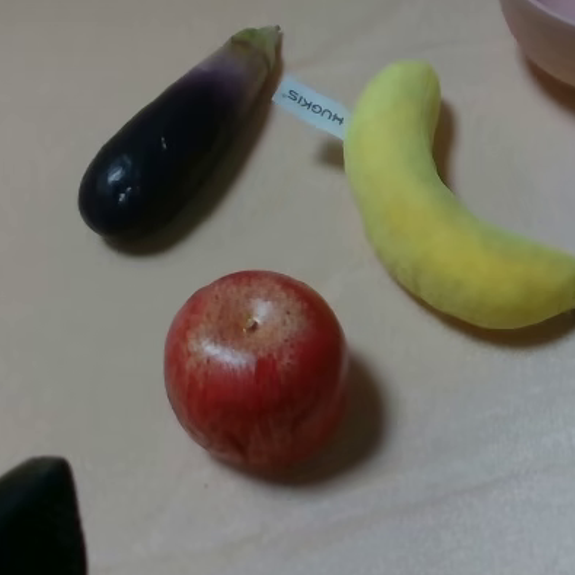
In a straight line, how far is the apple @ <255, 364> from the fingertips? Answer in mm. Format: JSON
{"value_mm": 213}
